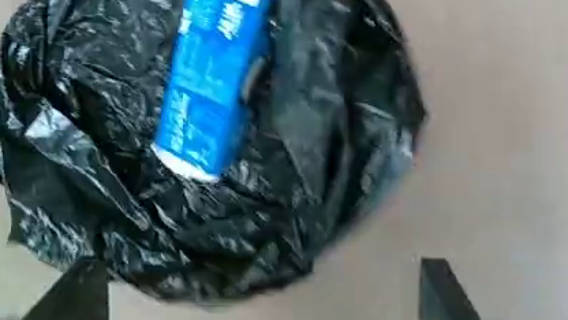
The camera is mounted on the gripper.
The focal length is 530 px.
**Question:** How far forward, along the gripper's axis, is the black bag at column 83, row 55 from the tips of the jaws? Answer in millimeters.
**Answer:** 314 millimeters

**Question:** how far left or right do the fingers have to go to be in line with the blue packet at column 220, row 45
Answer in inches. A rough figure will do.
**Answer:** 2 inches left

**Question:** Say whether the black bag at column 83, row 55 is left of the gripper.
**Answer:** yes

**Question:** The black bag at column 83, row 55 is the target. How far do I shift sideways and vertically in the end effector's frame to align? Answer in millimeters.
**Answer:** 182 millimeters left, then 45 millimeters up

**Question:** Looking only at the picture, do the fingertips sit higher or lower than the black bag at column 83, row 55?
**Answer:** lower

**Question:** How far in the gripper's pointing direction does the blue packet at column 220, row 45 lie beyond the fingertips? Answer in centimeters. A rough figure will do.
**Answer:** 22 centimeters

